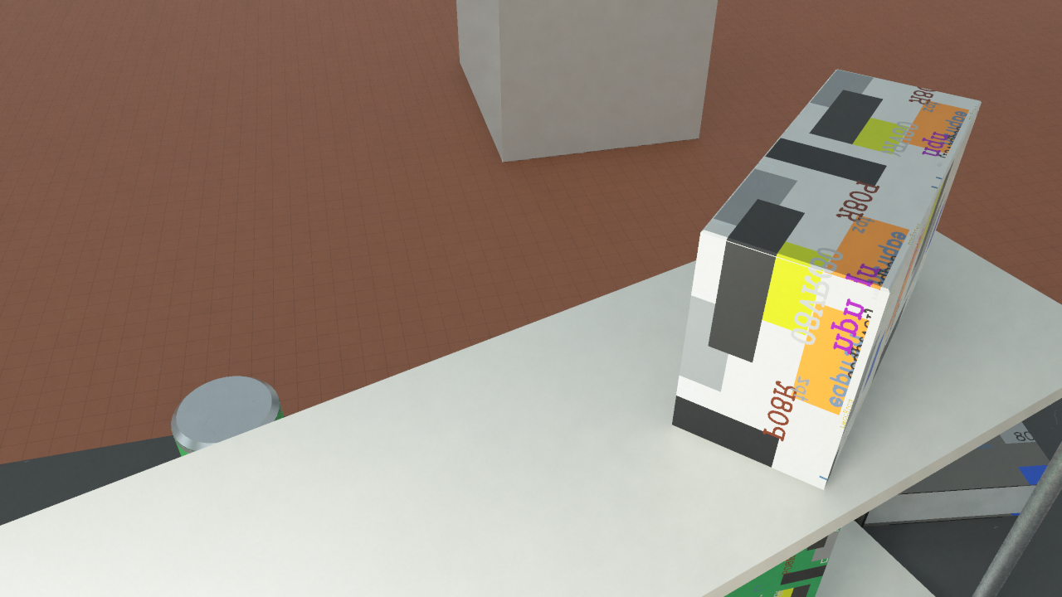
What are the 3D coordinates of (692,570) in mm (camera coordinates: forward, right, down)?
(300, 57, 96)

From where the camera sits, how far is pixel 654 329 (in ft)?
1.317

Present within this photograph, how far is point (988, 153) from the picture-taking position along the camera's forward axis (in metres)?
2.478

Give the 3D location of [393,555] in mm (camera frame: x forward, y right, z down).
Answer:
(305, -49, 92)

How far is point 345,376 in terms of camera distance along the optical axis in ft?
5.764

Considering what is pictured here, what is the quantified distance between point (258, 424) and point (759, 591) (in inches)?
12.07

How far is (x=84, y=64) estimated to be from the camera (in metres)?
2.976

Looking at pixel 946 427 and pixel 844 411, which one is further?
pixel 946 427

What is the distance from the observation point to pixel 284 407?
168.9cm

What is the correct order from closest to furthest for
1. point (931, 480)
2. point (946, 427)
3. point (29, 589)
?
point (29, 589), point (946, 427), point (931, 480)

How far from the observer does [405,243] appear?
6.984 feet

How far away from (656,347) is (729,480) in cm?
8.0

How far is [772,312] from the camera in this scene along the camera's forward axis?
0.967ft

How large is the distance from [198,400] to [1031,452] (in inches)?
22.90

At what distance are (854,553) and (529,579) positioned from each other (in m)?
0.369

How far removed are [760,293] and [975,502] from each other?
1.381ft

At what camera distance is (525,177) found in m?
2.375

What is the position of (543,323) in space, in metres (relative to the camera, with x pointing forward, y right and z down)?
(0.405, 0.006, 0.012)

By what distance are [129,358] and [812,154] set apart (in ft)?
5.783

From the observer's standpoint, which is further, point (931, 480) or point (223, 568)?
point (931, 480)

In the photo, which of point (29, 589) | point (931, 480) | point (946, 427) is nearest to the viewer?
point (29, 589)

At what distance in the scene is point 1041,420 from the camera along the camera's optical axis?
692 millimetres
